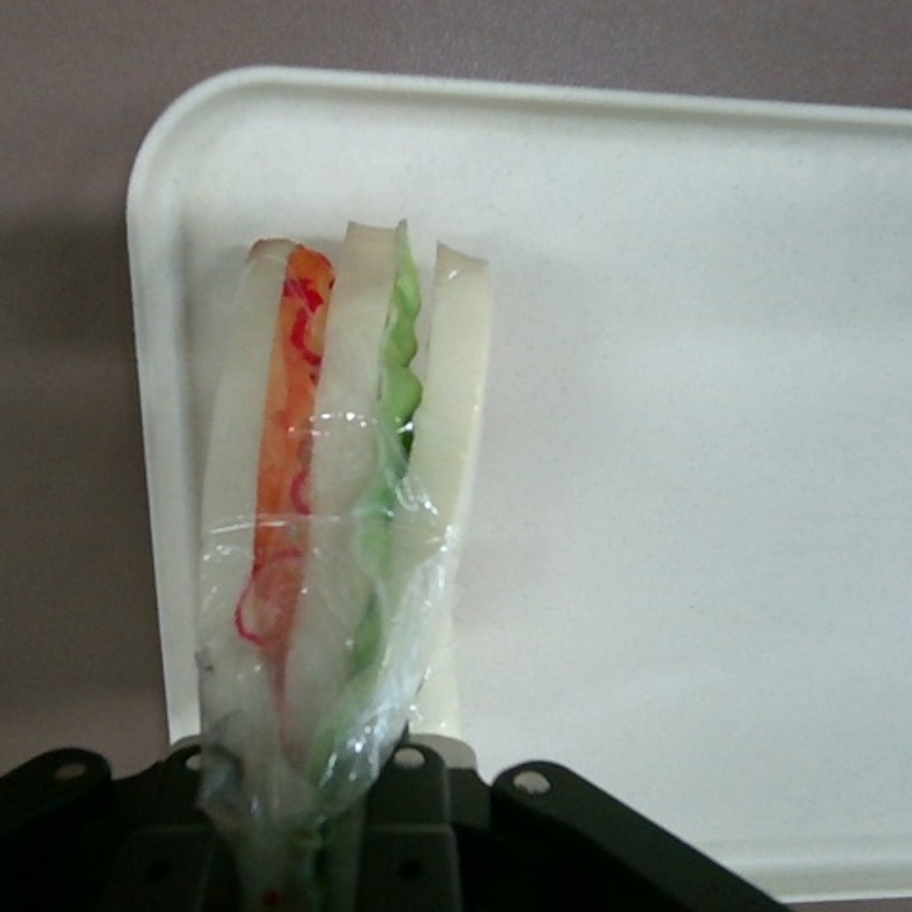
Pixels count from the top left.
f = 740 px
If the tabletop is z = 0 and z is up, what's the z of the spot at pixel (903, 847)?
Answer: 0.000 m.
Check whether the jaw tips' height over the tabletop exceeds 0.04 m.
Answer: Yes.
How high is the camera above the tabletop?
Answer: 0.194 m.
